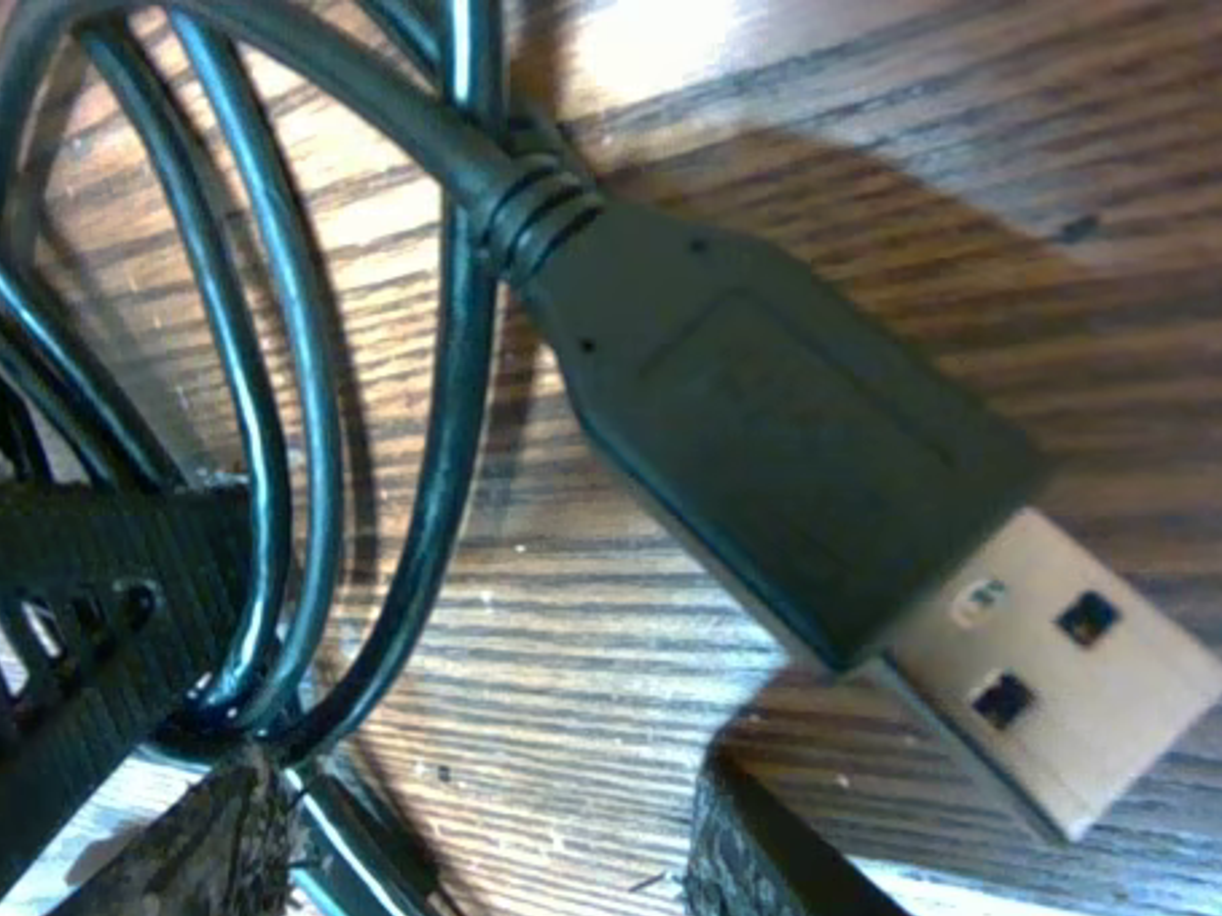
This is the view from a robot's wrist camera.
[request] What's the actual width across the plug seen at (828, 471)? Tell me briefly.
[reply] Something like 2.0 centimetres.
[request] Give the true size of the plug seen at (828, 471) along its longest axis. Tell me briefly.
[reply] Around 6.2 centimetres long.
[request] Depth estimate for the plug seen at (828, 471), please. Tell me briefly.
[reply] The camera is 5.7 centimetres from the plug seen at (828, 471).
